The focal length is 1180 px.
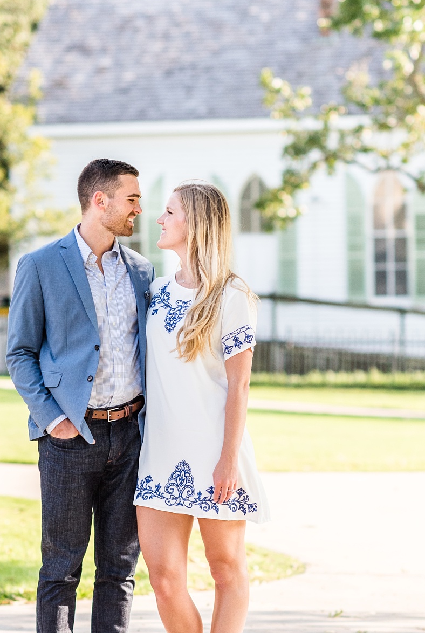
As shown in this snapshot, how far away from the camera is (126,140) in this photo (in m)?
29.0

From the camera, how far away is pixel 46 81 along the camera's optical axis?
2992 cm

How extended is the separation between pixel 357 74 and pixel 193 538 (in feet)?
47.2

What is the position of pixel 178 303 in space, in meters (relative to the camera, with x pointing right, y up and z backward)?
(-0.13, 0.05, -4.58)

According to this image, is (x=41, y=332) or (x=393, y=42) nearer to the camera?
(x=41, y=332)

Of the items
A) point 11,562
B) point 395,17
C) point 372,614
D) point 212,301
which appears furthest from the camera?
point 395,17

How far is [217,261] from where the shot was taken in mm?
4526

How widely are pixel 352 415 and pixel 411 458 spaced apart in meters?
4.98

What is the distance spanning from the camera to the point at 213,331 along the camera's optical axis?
4497 mm

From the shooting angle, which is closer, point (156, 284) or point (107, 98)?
point (156, 284)

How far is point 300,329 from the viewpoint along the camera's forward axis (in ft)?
93.6

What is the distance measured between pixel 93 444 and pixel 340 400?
17120mm

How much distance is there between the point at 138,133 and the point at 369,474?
17.9m

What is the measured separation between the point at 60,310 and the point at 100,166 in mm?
596

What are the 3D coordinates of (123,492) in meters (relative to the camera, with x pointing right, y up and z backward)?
(-0.35, -0.69, -4.66)

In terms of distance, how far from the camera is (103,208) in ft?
15.3

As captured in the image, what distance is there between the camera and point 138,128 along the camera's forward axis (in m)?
28.5

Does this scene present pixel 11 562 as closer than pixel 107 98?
Yes

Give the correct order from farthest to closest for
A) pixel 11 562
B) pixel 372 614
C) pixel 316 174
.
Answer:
pixel 316 174 → pixel 11 562 → pixel 372 614

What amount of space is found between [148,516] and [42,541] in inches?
17.6

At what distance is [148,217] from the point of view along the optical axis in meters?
28.9

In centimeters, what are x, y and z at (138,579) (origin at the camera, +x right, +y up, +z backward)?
(-45, -160, -720)

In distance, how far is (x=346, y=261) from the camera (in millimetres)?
28565
